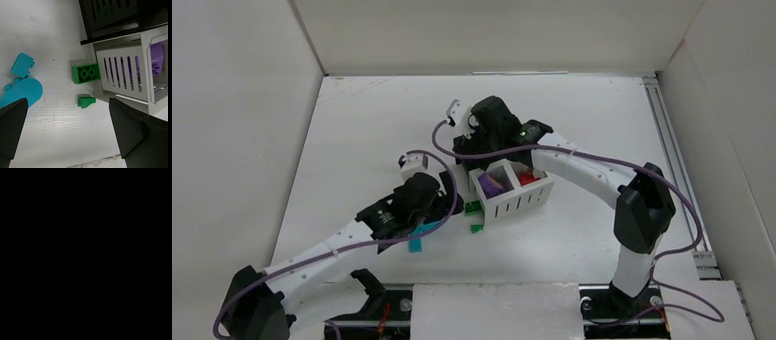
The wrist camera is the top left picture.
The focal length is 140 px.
range to the white bin at (x=146, y=80) - 0.162 meters
fingertip-to-white bin at (x=146, y=80) lateral offset - 0.093 meters to the right
